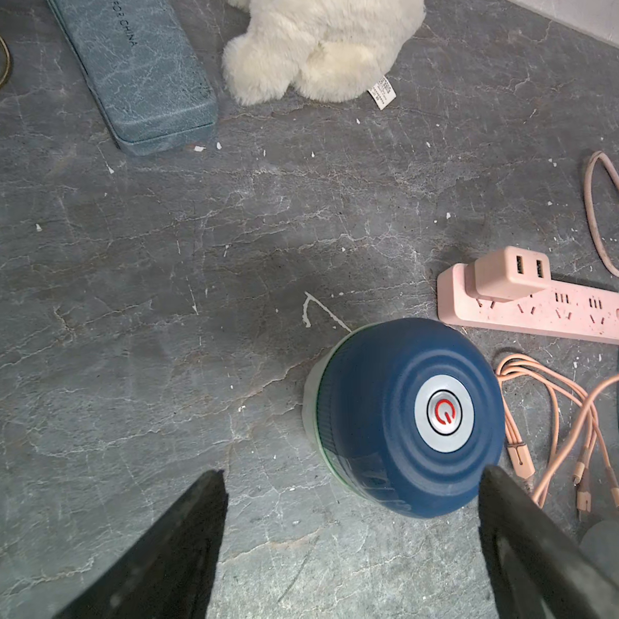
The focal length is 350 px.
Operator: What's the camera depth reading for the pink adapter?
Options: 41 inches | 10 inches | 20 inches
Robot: 10 inches
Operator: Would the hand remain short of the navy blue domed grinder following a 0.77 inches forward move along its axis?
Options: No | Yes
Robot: Yes
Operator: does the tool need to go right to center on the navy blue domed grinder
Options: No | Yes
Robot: Yes
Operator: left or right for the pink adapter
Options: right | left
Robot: right
